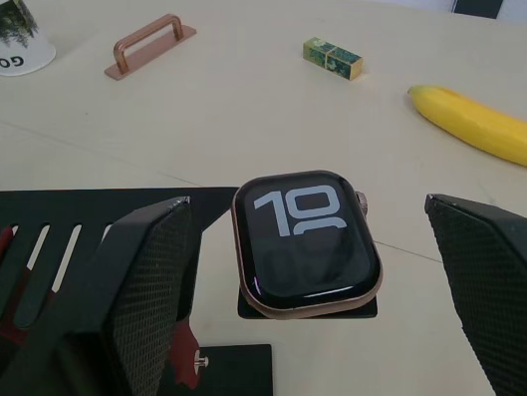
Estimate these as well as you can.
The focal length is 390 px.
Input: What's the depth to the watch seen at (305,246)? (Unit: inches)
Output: Around 3.9 inches.
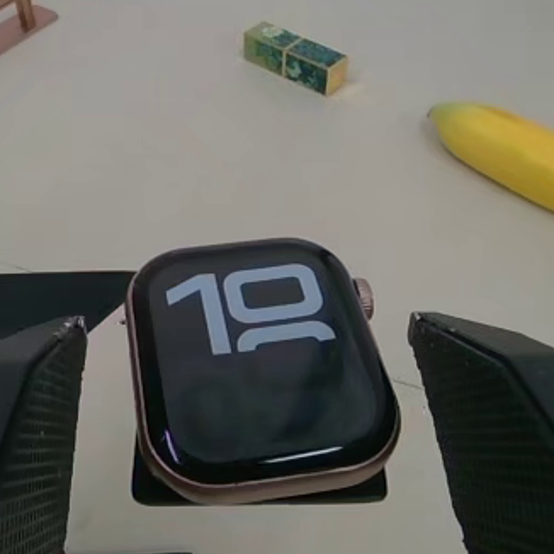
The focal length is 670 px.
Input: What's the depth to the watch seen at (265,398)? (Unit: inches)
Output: Around 3.6 inches.
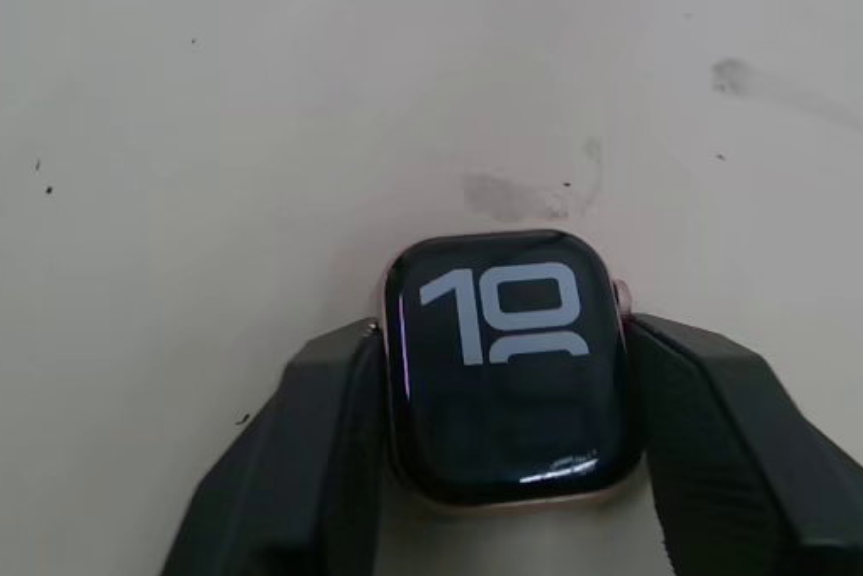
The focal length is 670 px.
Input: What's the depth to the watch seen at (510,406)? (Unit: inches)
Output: Around 3.5 inches.
